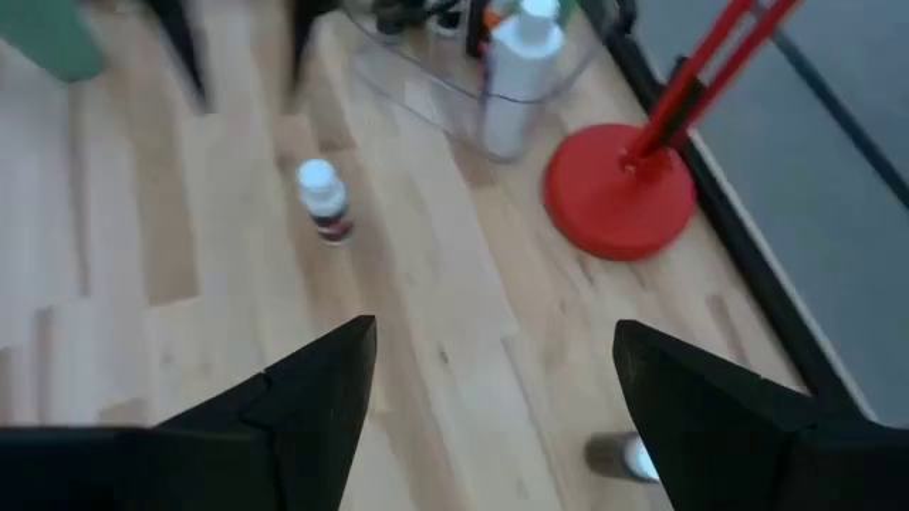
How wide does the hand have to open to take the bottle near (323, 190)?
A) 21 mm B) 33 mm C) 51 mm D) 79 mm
B)
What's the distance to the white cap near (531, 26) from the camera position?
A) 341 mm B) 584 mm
A)
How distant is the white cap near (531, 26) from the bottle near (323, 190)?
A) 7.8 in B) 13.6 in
A)
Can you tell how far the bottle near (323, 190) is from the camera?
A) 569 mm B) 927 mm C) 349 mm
C)
